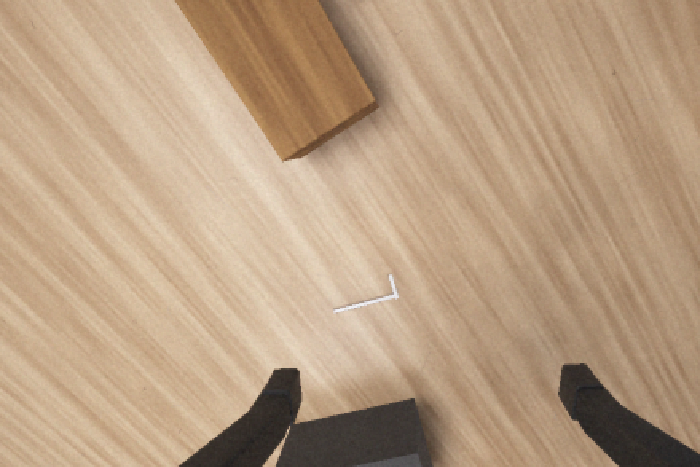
Looking at this frame, how far are the fingertips from the hex key? A rough figure will do.
=> approximately 8 cm
How big is the sideways gap from the hand to the block @ (x=275, y=40), and which way? A rough figure will do.
=> left 6 cm
image from the wrist: is it up or down to get on the block @ (x=275, y=40)
=> up
What's the forward offset of the block @ (x=275, y=40) from the fingertips along the tool axis? A rough figure will do.
=> approximately 4 cm
Test item: indicate whether the spot at pixel (x=31, y=362) is located left or right of the gripper.
=> left
Where along the depth axis is the spot at pixel (x=31, y=362), counting from the camera? A rough figure will do.
=> approximately 23 cm
